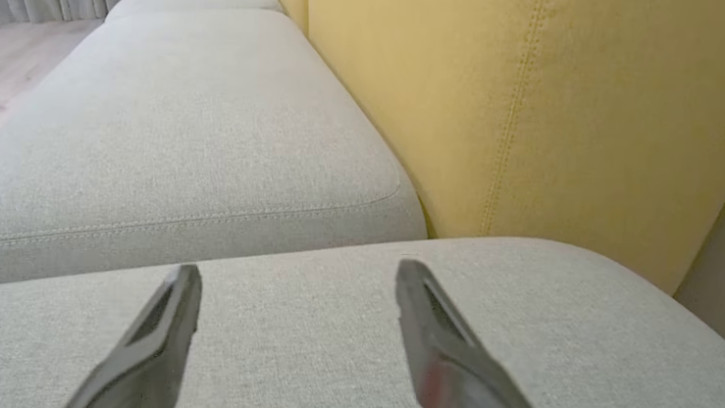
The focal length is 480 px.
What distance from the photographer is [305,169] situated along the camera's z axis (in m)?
0.53

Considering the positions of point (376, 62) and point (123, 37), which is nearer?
point (376, 62)

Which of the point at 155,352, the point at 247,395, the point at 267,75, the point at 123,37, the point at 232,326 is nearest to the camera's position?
the point at 155,352

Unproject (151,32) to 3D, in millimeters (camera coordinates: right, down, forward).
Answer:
(-453, -370, 1006)

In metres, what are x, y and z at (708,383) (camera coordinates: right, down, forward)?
(0.197, 0.104, 0.294)

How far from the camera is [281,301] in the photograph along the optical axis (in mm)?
313

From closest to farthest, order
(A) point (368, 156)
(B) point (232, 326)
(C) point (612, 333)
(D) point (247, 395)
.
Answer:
(D) point (247, 395)
(B) point (232, 326)
(C) point (612, 333)
(A) point (368, 156)

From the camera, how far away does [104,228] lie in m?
0.44

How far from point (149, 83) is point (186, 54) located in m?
0.18

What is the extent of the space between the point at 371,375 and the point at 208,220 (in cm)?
27.3

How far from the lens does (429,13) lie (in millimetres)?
576

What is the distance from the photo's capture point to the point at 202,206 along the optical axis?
47.2 cm

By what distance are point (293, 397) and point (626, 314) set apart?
23.5 centimetres

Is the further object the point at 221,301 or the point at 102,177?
the point at 102,177

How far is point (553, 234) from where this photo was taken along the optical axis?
52.4 centimetres

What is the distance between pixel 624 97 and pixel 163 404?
18.76 inches

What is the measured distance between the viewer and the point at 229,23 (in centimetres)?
112.9

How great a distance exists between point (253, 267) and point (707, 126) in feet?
1.45

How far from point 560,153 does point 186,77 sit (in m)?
0.53

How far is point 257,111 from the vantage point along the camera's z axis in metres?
0.63

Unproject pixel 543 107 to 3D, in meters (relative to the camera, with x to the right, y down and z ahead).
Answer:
(0.157, -0.084, 0.460)

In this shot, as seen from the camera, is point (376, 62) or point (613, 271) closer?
point (613, 271)

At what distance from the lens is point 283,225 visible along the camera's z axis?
1.593ft
